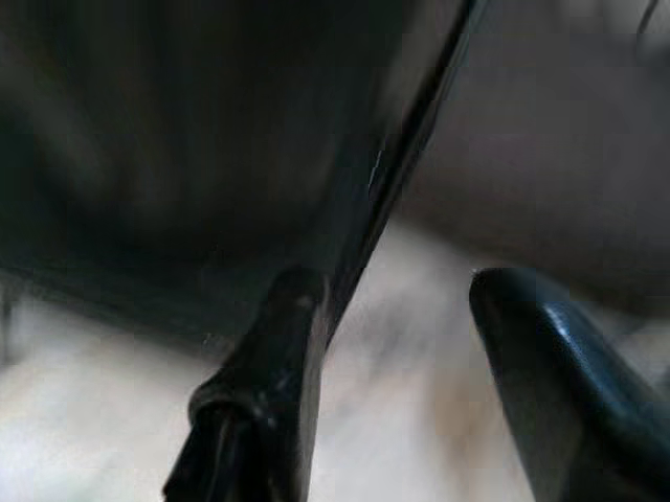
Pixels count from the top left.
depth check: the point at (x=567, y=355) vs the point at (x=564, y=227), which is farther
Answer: The point at (x=564, y=227).
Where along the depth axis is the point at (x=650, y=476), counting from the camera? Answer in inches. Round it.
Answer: 3 inches.
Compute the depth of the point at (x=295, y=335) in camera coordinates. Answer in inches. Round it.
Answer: 3 inches.
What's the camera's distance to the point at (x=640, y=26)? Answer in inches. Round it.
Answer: 24 inches.
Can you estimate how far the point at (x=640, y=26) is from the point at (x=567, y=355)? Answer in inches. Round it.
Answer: 30 inches.
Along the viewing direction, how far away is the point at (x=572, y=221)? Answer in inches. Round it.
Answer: 32 inches.
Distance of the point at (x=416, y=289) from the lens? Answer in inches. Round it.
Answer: 34 inches.
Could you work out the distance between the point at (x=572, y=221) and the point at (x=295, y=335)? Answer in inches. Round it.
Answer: 34 inches.
